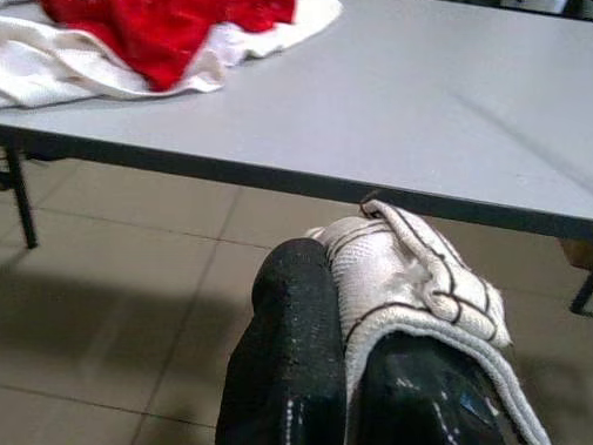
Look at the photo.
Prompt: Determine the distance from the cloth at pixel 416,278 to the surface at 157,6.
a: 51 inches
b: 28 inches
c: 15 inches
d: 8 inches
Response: c: 15 inches

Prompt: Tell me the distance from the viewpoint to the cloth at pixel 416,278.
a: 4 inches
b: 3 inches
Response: b: 3 inches

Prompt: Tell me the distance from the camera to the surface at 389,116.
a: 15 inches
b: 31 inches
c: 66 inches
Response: a: 15 inches

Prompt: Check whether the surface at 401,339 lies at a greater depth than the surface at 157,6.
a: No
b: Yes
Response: a: No

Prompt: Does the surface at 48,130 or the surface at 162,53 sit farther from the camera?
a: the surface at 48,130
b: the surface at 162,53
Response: b: the surface at 162,53

